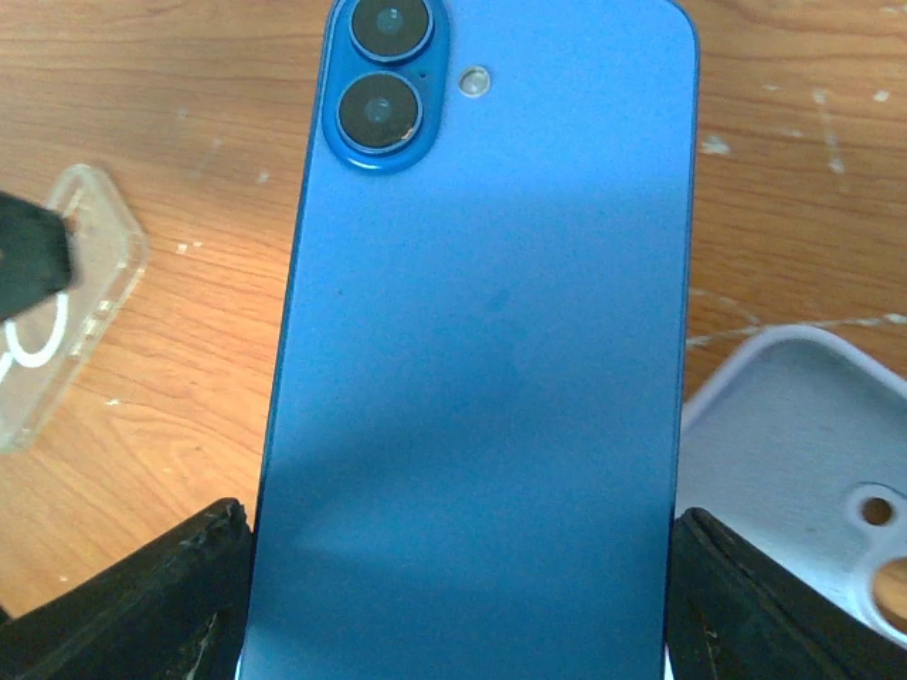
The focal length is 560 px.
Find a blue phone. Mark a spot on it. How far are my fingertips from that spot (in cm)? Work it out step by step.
Where the fingertips would meet: at (461, 526), depth: about 9.6 cm
Blue phone: at (482, 369), depth: about 9.3 cm
Ahead = object depth - fingertip depth = 9.3 - 9.6 = -0.3 cm
Right of the fingertips: about 0.3 cm
Down from the fingertips: about -2.7 cm
Distance = sqrt(ahead^2 + right^2 + down^2) = sqrt((-0.3)^2 + 0.3^2 + (-2.7)^2) = 2.7 cm
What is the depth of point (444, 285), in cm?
9.4
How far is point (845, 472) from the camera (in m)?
0.125
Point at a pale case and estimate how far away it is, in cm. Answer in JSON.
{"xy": [794, 454], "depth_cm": 13.1}
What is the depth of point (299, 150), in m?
0.216
